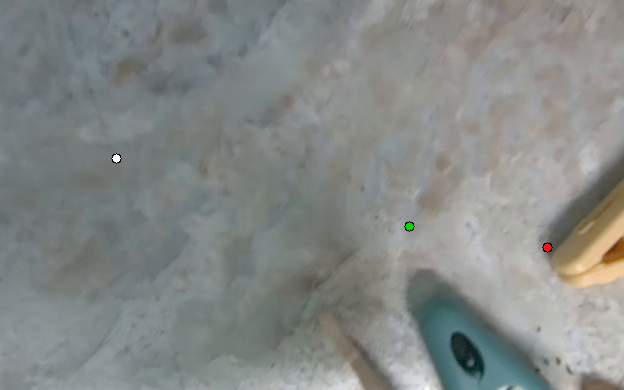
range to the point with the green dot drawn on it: 5.0in
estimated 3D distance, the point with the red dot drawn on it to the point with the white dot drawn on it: 4.9in
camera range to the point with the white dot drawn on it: 4.9in
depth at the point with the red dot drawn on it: 5.0in
